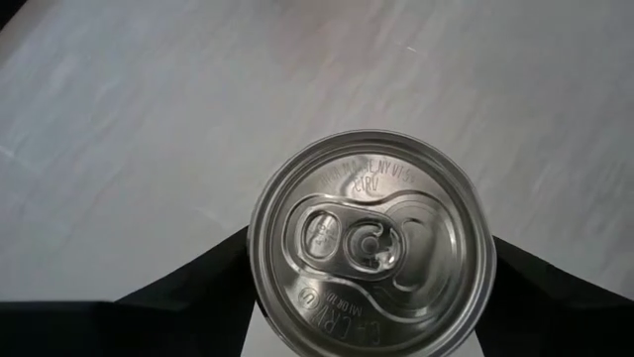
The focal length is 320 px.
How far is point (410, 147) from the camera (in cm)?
8.1
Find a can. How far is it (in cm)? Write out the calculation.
Pixel: (372, 248)
Opposite edges: (249, 242), (492, 242)
Apparent size = 492 - 249 = 243 px
Real size ≈ 5.7 cm
Distance = focal length × real size / apparent size = 320 × 5.7 / 243 = 7.5 cm
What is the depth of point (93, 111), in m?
0.219
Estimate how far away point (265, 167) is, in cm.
20.4
